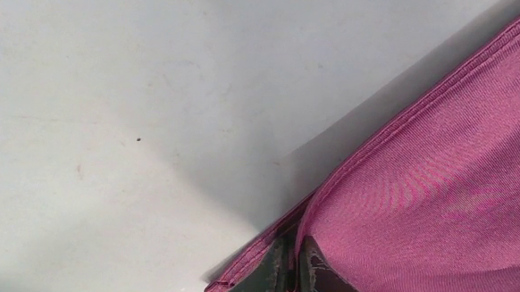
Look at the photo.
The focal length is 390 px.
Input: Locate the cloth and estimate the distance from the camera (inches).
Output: (490, 188), 6 inches
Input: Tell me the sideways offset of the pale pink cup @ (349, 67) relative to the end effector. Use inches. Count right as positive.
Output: not visible
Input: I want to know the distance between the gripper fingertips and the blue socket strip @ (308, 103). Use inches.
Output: not in this picture
